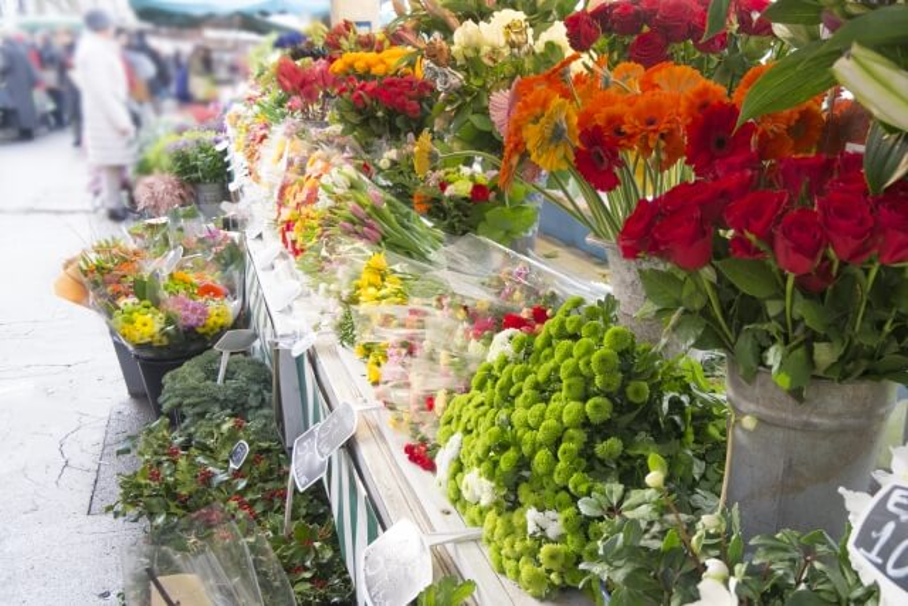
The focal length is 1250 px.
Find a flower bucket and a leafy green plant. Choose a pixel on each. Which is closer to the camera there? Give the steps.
Flower bucket: at (802, 450), depth ≈ 147.1 cm
Leafy green plant: at (219, 398), depth ≈ 332.8 cm
Comparison: 147.1 < 332.8
Closer to the camera: flower bucket
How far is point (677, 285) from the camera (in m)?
1.454
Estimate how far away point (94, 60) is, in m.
1.241
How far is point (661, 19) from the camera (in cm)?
186.4
